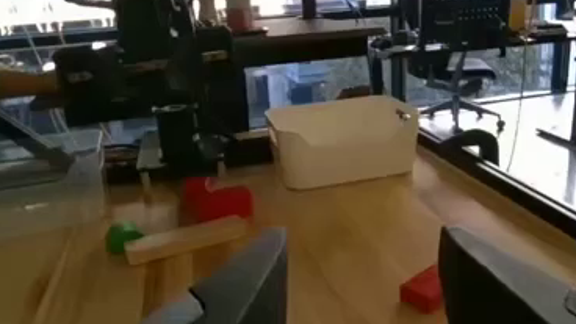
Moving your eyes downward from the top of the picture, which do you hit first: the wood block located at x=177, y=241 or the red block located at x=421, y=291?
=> the wood block
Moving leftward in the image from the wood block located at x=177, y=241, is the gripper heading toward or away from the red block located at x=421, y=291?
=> away from
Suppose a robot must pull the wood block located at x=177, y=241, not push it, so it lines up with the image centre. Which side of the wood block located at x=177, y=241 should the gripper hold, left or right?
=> right
